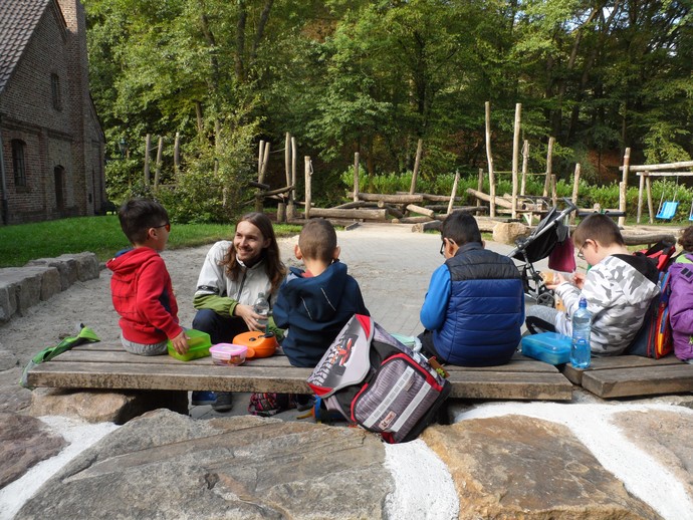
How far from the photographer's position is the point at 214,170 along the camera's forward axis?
18359 millimetres

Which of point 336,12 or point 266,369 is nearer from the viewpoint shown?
point 266,369

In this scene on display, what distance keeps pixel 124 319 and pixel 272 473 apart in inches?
59.2

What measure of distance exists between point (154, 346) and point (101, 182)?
24.9m

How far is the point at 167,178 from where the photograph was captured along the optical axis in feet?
86.6

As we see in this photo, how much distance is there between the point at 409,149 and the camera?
29.7 metres

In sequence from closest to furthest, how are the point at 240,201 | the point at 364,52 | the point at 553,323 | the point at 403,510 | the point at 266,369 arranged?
the point at 403,510 < the point at 266,369 < the point at 553,323 < the point at 240,201 < the point at 364,52

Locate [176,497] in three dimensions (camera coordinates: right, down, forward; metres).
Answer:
(-0.56, 0.79, 1.80)

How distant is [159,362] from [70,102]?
78.5 ft

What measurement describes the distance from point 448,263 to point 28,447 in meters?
2.09

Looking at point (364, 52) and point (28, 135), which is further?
point (364, 52)

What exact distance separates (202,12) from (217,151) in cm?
1400

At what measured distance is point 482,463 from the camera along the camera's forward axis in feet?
6.45

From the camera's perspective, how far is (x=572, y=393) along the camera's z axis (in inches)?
109

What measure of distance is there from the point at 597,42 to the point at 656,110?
549cm

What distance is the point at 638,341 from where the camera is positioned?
3.17 m

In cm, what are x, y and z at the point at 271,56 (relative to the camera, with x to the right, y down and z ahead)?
(-401, -1090, 2909)

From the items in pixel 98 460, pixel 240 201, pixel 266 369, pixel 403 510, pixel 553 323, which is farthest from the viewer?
pixel 240 201

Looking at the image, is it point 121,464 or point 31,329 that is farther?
point 31,329

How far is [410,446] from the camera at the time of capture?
2.22 m

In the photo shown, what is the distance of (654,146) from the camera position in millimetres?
28953

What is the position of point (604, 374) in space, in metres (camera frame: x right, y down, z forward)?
(1.31, 0.59, 2.76)

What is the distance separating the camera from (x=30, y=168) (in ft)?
64.5
